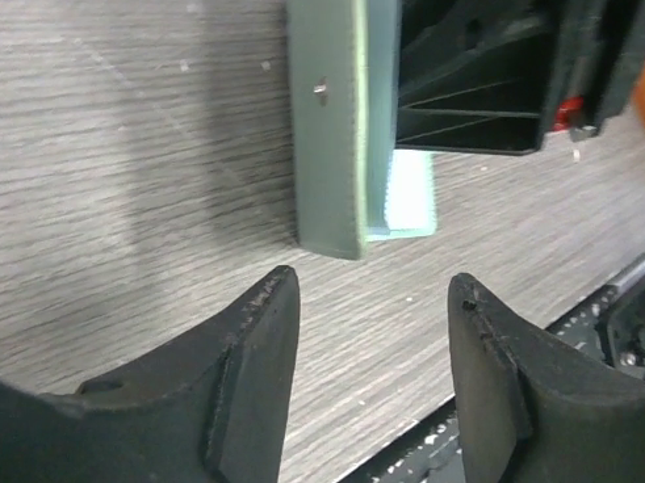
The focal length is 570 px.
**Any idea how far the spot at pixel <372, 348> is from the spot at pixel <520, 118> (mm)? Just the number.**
119

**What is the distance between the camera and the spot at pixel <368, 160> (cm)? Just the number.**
17.8

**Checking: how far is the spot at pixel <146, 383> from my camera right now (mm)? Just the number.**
78

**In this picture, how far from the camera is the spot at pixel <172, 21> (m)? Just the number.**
0.201

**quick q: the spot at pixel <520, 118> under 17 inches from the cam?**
Yes

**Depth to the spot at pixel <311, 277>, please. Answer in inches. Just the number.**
9.2

